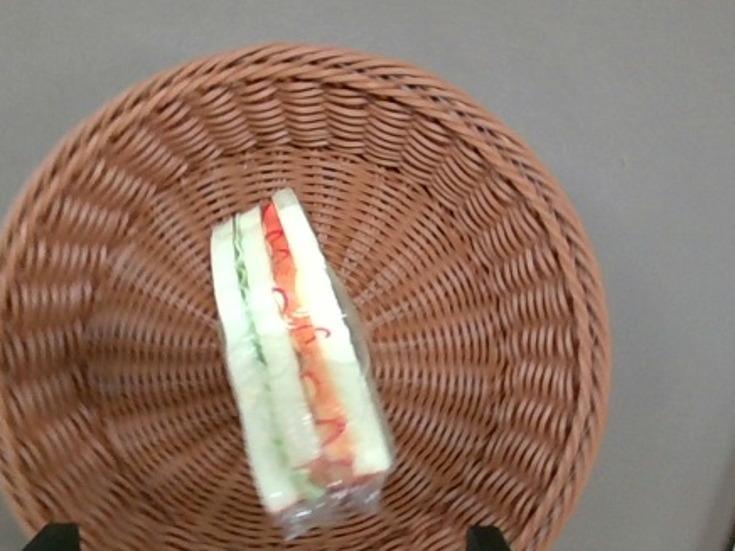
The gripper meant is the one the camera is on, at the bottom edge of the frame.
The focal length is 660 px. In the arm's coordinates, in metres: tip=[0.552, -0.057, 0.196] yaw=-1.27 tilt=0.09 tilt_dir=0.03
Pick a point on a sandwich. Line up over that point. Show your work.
Sandwich: pixel (297, 363)
Going straight down, the gripper lands at: (286, 462)
Gap right in the picture ≈ 0.003 m
Gap up in the picture ≈ 0.031 m
Picture right, in the arm's axes = (cos(yaw), sin(yaw)) = (cos(-1.27), sin(-1.27)) = (0.296, -0.955)
Picture up, in the arm's axes = (-sin(yaw), cos(yaw)) = (0.955, 0.296)
Move = gap right · picture right + gap up · picture up = 0.003 · (0.296, -0.955) + 0.031 · (0.955, 0.296) = (0.030, 0.006) m
New position = tip + move = (0.552, -0.057) + (0.030, 0.006) = (0.582, -0.051) m
Length of the move = √(0.030² + 0.006²) = 0.031 m
Already lined up (within 0.02 m)? 0.031 ≥ 0.02, so no
